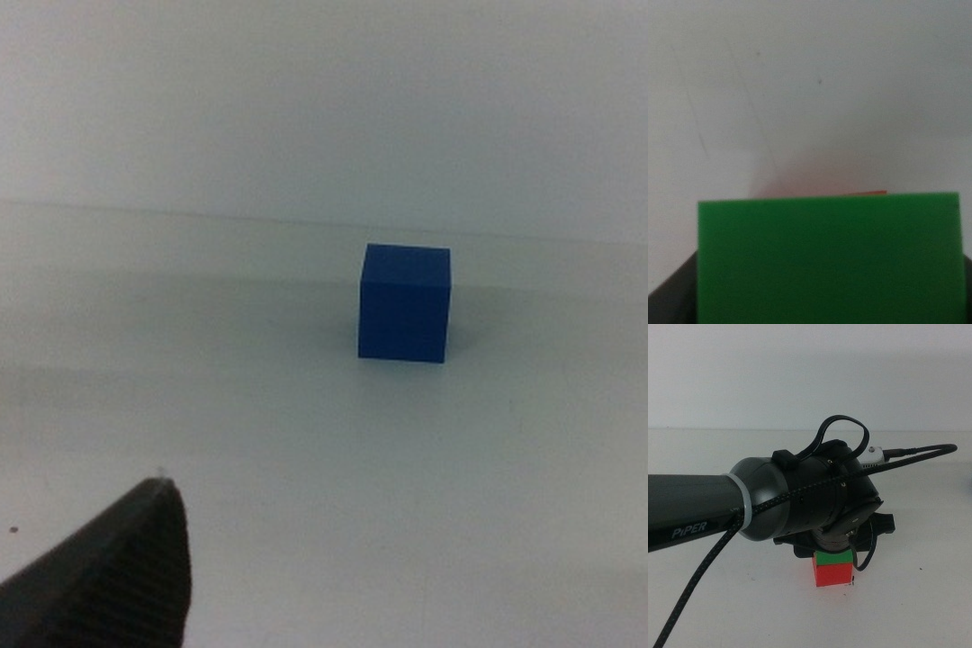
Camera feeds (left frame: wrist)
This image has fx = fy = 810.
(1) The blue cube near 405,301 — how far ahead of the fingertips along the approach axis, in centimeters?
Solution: about 33.3 cm
